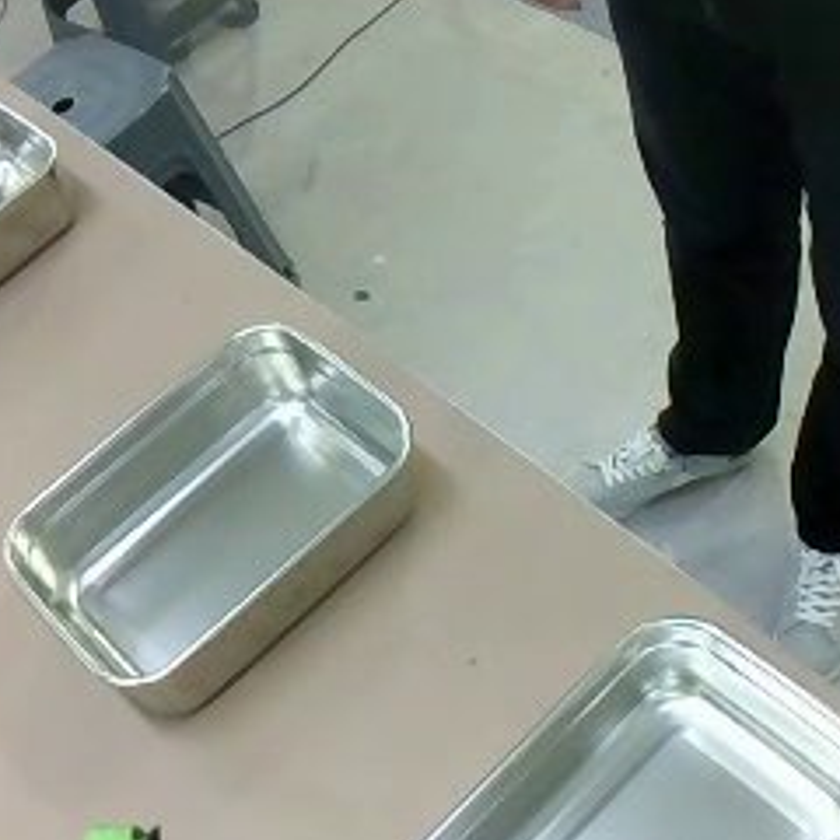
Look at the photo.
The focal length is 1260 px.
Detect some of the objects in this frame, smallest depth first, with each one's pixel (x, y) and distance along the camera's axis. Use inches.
rectangular metal tray: [239, 498]; 25.1 in
gray plastic stool: [117, 96]; 63.0 in

